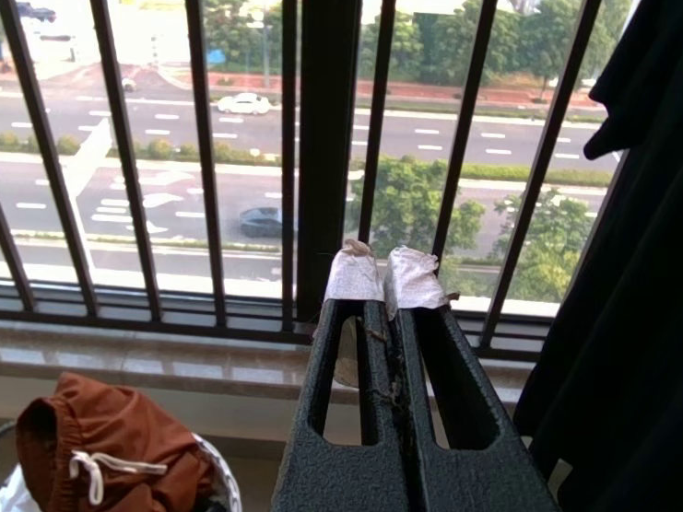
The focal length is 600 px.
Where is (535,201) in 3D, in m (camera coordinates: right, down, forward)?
(0.304, -0.085, 0.957)

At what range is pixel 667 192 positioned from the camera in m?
0.443

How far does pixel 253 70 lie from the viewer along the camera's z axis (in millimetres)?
880

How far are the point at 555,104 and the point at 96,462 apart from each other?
792 mm

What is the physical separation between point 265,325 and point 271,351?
58 millimetres

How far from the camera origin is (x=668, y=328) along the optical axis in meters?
0.491

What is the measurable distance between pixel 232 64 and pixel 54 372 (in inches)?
27.34

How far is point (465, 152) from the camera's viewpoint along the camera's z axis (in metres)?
0.931

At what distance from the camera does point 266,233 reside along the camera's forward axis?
1.090 meters

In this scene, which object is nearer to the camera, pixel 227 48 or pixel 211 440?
pixel 227 48

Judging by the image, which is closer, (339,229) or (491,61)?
(491,61)

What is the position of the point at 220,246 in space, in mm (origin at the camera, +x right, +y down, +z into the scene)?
(-210, -16, 1050)

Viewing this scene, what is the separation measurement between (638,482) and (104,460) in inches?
25.26

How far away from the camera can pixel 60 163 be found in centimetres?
98.3

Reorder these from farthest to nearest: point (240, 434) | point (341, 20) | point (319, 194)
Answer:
point (240, 434) → point (319, 194) → point (341, 20)

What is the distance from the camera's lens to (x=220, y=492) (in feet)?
2.930

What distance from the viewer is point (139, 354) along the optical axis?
117.0 cm

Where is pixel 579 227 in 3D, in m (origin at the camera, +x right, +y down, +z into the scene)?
(0.404, -0.047, 1.031)

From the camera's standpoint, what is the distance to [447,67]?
2.789 feet

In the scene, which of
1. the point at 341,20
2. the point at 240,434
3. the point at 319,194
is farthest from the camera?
the point at 240,434

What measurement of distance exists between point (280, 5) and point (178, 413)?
0.823 m

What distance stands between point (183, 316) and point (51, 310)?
26.2 cm

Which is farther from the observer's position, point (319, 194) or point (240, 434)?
point (240, 434)
